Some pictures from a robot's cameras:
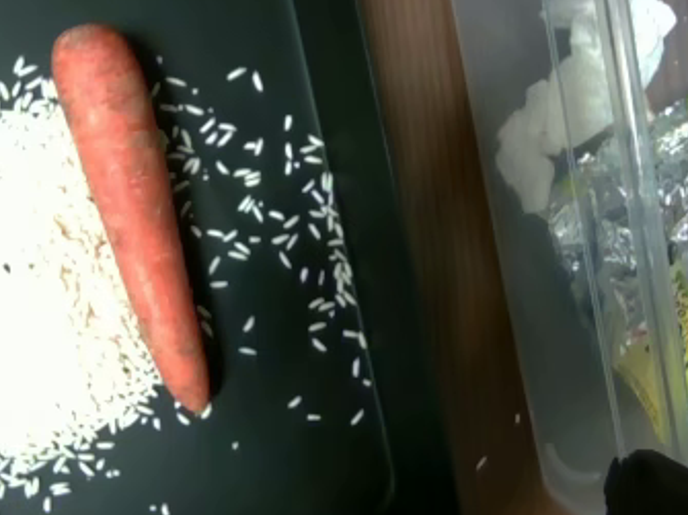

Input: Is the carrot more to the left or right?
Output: left
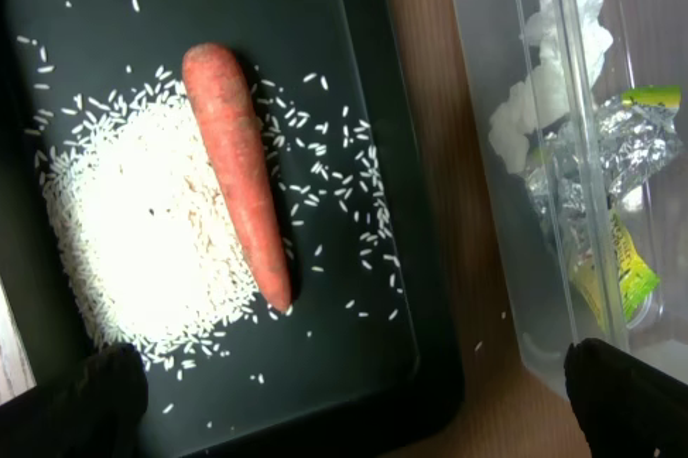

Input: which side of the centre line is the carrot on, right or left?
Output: left
